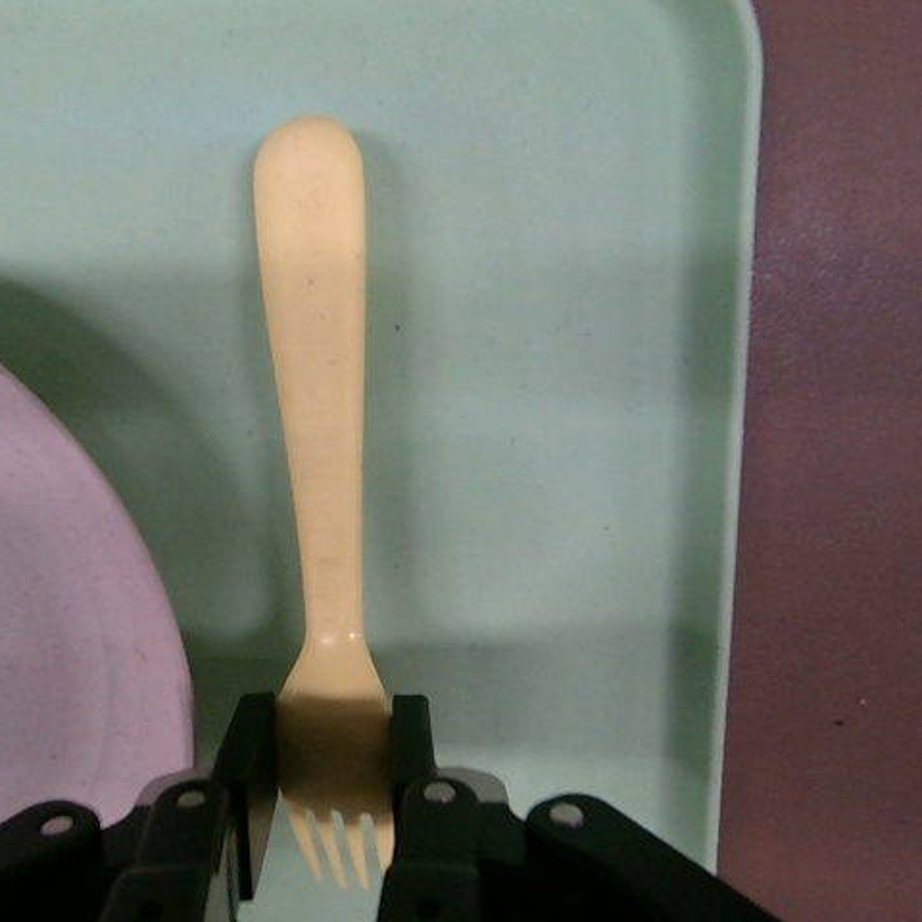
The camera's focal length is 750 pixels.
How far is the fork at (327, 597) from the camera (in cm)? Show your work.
True size ≈ 15.7 cm
Edges: (307, 117), (340, 885)
Size in pixels = √((340 − 307)² + (885 − 117)²) = 769 px
Depth = focal length × true size ÷ size in pixels = 750 × 15.7 ÷ 769 = 15.3 cm
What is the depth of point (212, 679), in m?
0.175
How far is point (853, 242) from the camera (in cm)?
15.7
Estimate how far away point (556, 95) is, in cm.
14.8
